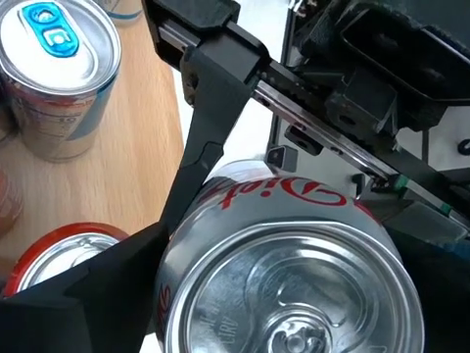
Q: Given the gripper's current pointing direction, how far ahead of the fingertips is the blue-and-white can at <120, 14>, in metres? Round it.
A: 0.21 m.
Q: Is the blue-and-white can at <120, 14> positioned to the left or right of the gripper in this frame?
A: Left.
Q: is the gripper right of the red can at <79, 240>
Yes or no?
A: Yes.
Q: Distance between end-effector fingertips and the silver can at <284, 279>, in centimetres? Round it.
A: 4 cm.
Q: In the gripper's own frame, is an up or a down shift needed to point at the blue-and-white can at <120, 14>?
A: Up.
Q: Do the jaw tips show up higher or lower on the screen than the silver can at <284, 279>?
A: Higher.
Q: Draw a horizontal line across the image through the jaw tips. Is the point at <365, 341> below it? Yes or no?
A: Yes.
